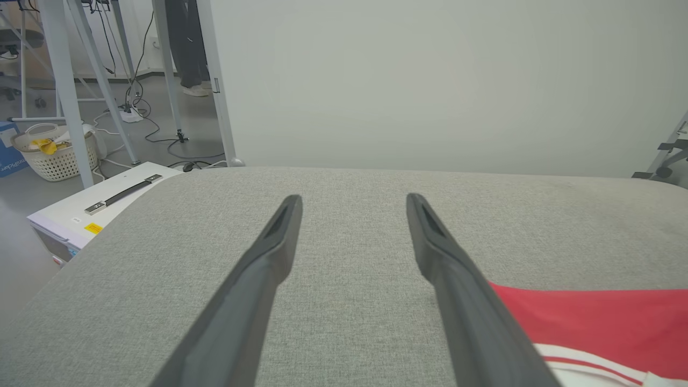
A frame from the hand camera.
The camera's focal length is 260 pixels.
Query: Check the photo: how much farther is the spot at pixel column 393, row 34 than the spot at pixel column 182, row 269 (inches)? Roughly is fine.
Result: The difference in camera distance, the spot at pixel column 393, row 34 minus the spot at pixel column 182, row 269, is 11 inches.
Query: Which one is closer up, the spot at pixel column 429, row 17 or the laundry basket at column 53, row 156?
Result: When the spot at pixel column 429, row 17 and the laundry basket at column 53, row 156 are compared by distance to the camera, the closer is the spot at pixel column 429, row 17.
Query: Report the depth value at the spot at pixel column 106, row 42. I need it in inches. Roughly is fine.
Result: The depth at the spot at pixel column 106, row 42 is 68 inches.
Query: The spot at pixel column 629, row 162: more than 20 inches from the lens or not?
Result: Yes.
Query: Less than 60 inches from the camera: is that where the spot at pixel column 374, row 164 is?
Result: Yes.
